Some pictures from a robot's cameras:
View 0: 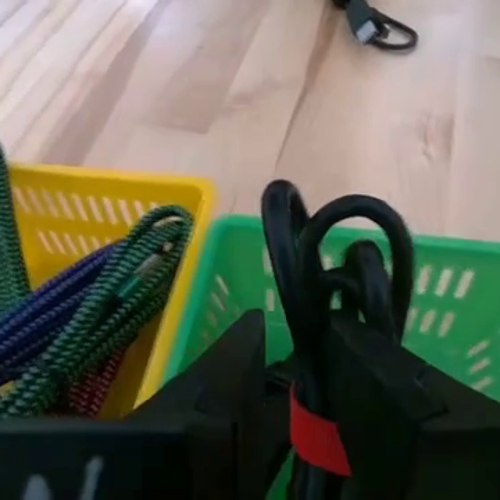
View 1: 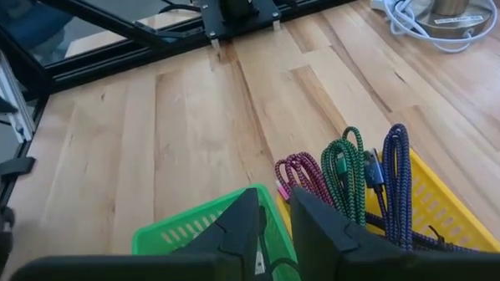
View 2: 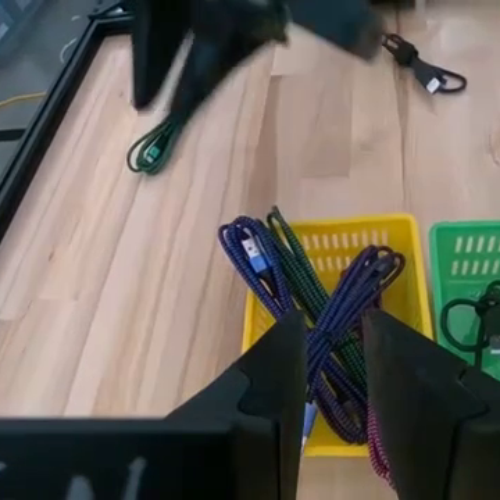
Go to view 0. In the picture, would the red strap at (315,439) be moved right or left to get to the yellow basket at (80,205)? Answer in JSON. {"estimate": "left"}
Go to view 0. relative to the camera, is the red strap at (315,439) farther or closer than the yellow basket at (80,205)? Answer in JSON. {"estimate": "closer"}
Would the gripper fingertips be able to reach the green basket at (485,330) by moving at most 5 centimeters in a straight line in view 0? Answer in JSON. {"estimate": false}
